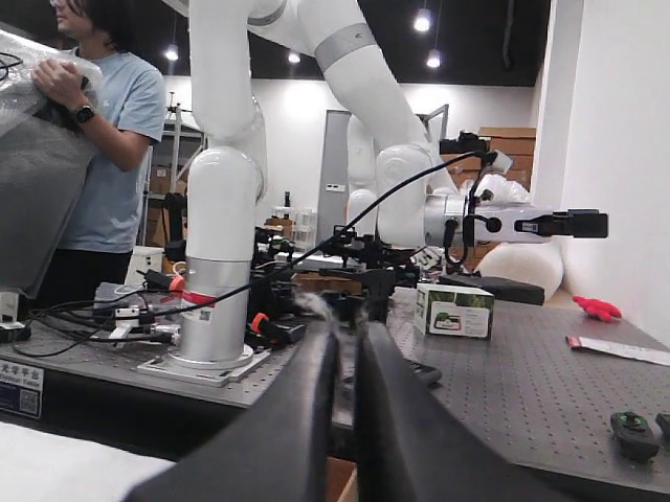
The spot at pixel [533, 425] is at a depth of 64.7cm.
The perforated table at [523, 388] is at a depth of 79.0cm.
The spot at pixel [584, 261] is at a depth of 200.8cm.
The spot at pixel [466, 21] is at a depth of 540.9cm.
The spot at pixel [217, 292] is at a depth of 73.5cm.
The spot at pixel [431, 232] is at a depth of 74.2cm.
